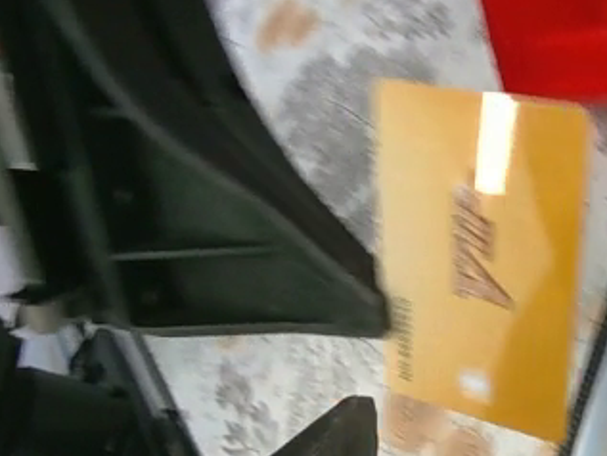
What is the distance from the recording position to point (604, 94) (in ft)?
1.008

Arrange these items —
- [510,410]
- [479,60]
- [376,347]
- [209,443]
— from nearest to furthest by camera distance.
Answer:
[510,410], [376,347], [479,60], [209,443]

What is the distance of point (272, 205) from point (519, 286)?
0.071m

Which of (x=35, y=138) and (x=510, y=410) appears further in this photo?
(x=35, y=138)

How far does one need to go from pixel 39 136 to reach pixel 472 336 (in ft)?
0.405

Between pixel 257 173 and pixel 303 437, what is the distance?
0.120 m

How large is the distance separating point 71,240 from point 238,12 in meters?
0.480

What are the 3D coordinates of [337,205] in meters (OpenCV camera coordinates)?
(0.021, -0.012, 0.474)

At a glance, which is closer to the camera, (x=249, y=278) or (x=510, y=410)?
(x=510, y=410)

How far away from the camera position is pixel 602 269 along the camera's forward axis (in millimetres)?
307

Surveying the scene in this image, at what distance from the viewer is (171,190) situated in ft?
0.794

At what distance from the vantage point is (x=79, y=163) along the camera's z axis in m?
0.241

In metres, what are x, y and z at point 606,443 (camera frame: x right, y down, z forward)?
(0.102, 0.073, 0.263)

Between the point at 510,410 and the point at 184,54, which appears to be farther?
the point at 184,54

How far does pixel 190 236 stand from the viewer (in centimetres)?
24.4

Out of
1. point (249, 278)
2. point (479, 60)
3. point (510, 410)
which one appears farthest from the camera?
point (479, 60)

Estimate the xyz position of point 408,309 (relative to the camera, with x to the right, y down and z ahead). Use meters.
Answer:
(0.027, 0.020, 0.209)

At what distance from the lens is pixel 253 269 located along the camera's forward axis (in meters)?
0.234

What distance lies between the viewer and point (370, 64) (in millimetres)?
510

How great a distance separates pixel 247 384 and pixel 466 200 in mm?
304

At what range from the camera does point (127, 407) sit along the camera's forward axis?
542 millimetres

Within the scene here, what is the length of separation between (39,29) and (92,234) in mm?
53

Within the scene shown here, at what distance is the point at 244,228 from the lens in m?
0.231
